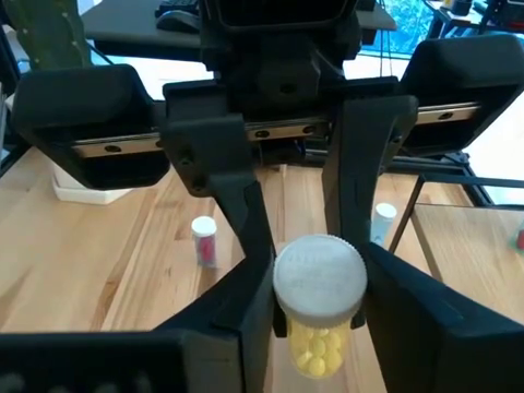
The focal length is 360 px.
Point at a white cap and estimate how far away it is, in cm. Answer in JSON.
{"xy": [319, 277], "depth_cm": 9.1}
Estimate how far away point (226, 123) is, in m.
0.125
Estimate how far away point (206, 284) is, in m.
0.411
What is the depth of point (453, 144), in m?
0.163
